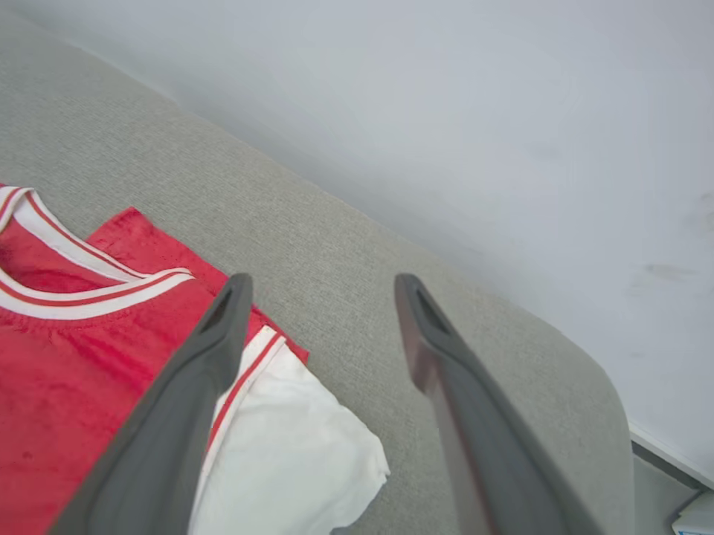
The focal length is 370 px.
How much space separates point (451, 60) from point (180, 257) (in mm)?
337

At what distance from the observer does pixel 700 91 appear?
332 mm

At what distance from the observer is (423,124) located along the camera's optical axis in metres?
0.447

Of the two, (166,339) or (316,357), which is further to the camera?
(316,357)

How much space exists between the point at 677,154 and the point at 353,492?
431 mm

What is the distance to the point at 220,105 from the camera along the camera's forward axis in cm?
53.6

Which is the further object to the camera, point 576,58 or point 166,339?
point 576,58

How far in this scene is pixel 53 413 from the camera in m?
0.172

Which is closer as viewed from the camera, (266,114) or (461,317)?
(461,317)

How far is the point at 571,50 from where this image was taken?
13.66 inches

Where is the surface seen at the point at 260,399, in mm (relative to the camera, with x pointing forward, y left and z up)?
(236, 64, -88)

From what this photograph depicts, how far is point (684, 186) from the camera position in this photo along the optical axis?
392 mm

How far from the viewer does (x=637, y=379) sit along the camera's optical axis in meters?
0.616

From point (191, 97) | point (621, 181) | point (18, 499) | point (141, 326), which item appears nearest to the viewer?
point (18, 499)

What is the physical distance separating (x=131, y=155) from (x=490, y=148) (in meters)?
0.385

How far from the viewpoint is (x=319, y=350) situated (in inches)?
10.86

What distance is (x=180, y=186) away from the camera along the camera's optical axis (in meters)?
0.303

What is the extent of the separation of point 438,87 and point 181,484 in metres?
0.442

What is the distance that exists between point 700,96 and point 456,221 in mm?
270

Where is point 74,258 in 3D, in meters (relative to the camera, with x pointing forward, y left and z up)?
(0.231, 0.196, 0.007)

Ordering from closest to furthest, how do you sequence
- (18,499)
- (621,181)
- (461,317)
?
(18,499) < (461,317) < (621,181)

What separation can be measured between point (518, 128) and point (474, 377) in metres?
0.408

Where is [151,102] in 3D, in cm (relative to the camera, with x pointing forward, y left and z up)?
(35.2, 21.3, 17.2)
